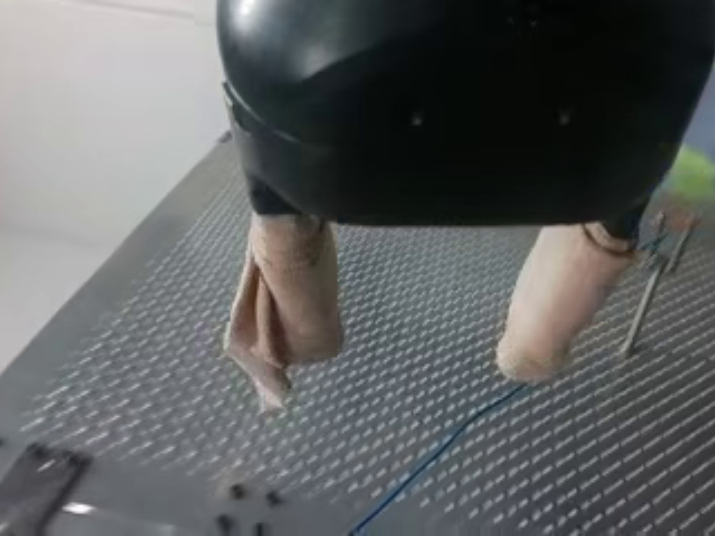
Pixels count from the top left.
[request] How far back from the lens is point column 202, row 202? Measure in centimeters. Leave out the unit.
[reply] 91.8
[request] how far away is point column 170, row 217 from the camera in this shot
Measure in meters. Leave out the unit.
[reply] 0.884
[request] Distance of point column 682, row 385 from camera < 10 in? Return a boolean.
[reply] False
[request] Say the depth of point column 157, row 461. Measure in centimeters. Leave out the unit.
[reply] 57.7
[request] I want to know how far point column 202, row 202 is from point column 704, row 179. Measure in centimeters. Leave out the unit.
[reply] 74.9
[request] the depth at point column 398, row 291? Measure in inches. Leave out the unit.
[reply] 30.8
